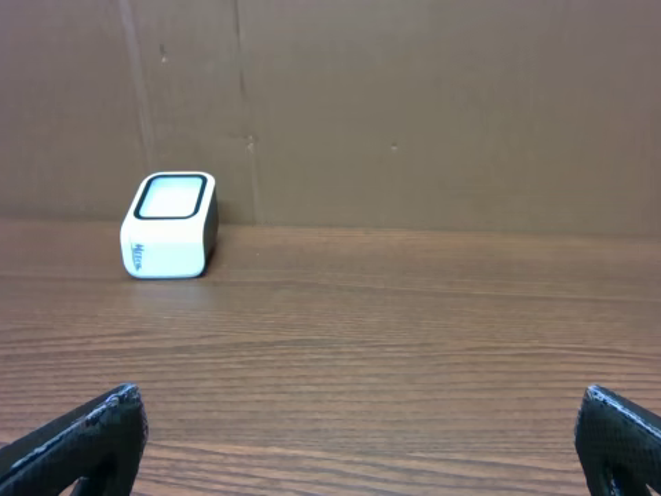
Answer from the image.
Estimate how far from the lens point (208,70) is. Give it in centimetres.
Roughly 56.7 cm.
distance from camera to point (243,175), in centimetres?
Roughly 62.2 cm.
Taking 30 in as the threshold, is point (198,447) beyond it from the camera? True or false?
False.
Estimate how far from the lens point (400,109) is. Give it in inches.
Roughly 22.1 in.
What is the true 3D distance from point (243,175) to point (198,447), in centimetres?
Roughly 39.1 cm.
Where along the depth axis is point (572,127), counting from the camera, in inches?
Roughly 21.4 in.
